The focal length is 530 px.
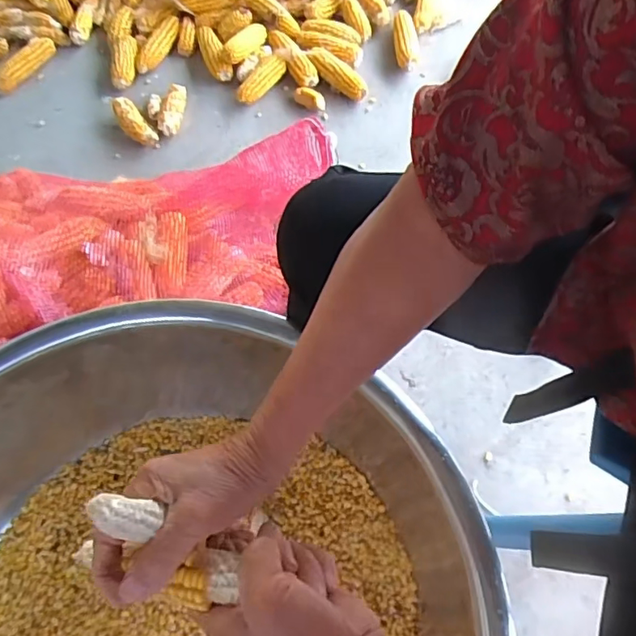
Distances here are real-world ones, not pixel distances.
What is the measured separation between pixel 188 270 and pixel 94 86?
56.6 centimetres

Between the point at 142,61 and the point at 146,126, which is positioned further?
the point at 142,61

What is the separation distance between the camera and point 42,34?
113.8 cm

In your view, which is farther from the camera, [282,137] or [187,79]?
[187,79]

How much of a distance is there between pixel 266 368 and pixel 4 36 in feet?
3.19

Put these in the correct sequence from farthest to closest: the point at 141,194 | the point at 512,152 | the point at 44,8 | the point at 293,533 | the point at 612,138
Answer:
the point at 44,8 → the point at 141,194 → the point at 293,533 → the point at 512,152 → the point at 612,138

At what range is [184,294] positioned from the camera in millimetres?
812

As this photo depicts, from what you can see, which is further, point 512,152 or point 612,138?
point 512,152

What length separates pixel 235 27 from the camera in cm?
113.9

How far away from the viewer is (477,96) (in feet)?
0.91

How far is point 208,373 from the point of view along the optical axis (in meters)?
0.77

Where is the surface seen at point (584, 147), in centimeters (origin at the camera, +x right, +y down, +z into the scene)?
(11.5, -7.3, 23.0)

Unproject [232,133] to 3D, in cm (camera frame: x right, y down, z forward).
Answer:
(-17.0, -36.7, 106.3)

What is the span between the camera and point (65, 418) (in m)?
0.74

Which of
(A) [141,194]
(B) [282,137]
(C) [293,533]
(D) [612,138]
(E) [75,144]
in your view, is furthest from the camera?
(E) [75,144]

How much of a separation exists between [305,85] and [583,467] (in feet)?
2.86

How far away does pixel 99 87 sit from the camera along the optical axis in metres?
1.12

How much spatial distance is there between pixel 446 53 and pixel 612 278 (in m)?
1.04

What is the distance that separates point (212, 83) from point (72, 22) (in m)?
0.35

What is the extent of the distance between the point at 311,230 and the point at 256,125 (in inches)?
29.73

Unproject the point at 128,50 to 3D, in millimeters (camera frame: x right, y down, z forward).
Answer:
(-394, -555, 1105)

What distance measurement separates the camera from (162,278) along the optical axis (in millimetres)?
815

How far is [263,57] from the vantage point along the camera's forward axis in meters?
1.10
